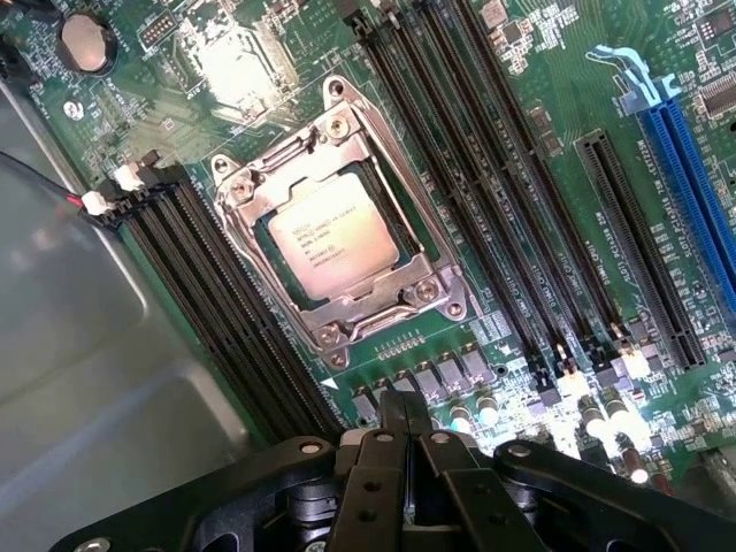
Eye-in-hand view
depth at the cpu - 17.6 cm
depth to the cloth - not found
